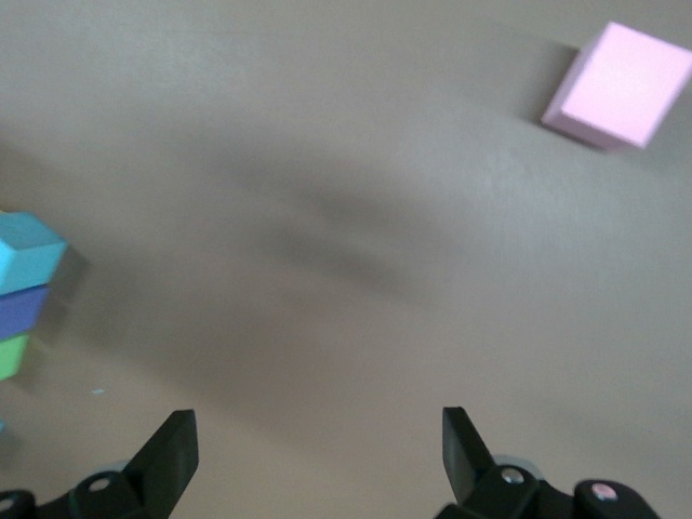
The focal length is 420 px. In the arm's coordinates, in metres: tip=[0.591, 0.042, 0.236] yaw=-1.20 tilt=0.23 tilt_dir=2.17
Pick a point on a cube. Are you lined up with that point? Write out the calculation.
Cube: at (32, 248)
Where the gripper would land: (390, 283)
Offset right in the image ≈ -0.365 m
Offset up in the image ≈ 0.032 m
Image right, in the arm's axes = (cos(yaw), sin(yaw)) = (cos(-1.20), sin(-1.20)) = (0.362, -0.932)
Image up, in the arm's axes = (-sin(yaw), cos(yaw)) = (0.932, 0.362)
Move = offset right · image right + offset up · image up = -0.365 · (0.362, -0.932) + 0.032 · (0.932, 0.362) = (-0.102, 0.352) m
Target = tip + move = (0.591, 0.042) + (-0.102, 0.352) = (0.489, 0.394) m
Distance to move = √((-0.102)² + 0.352²) = 0.366 m
Lined up (within 0.02 m)? 0.366 ≥ 0.02, so no
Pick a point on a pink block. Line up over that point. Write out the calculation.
Pink block: at (619, 91)
Where the gripper would land: (390, 283)
Offset right in the image ≈ 0.159 m
Offset up in the image ≈ 0.150 m
Image right, in the arm's axes = (cos(yaw), sin(yaw)) = (cos(-1.20), sin(-1.20)) = (0.362, -0.932)
Image up, in the arm's axes = (-sin(yaw), cos(yaw)) = (0.932, 0.362)
Move = offset right · image right + offset up · image up = 0.159 · (0.362, -0.932) + 0.150 · (0.932, 0.362) = (0.197, -0.094) m
Target = tip + move = (0.591, 0.042) + (0.197, -0.094) = (0.788, -0.052) m
Distance to move = √(0.197² + (-0.094)²) = 0.218 m
Lined up before moving (within 0.02 m)? 0.218 ≥ 0.02, so no
